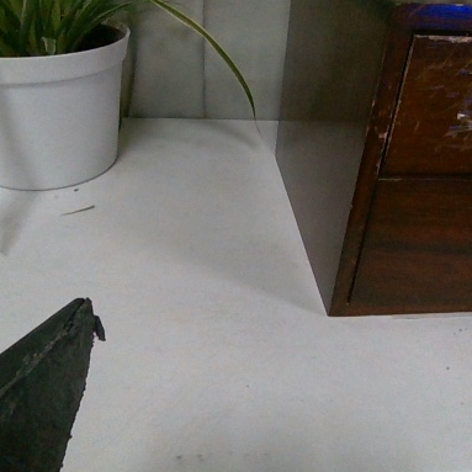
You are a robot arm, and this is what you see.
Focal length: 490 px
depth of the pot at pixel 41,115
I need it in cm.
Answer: 41.0
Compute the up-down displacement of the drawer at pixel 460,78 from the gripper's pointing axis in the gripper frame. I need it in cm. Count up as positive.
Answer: 1.0
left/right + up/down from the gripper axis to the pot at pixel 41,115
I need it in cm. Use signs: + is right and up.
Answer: [-18.1, -5.5]
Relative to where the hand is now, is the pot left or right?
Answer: left
